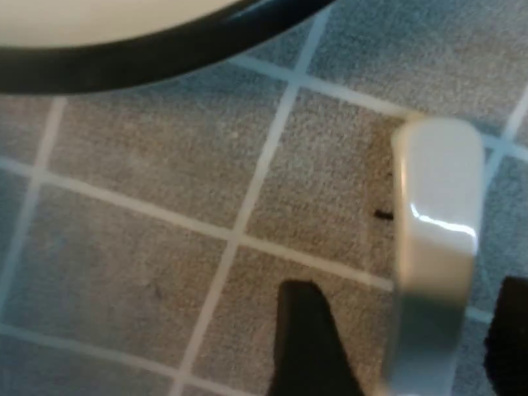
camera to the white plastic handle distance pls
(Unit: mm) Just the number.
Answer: 126
